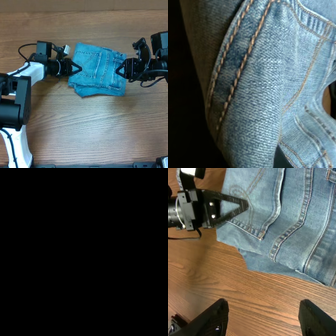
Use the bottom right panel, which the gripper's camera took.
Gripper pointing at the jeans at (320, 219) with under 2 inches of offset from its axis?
no
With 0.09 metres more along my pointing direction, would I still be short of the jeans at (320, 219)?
yes
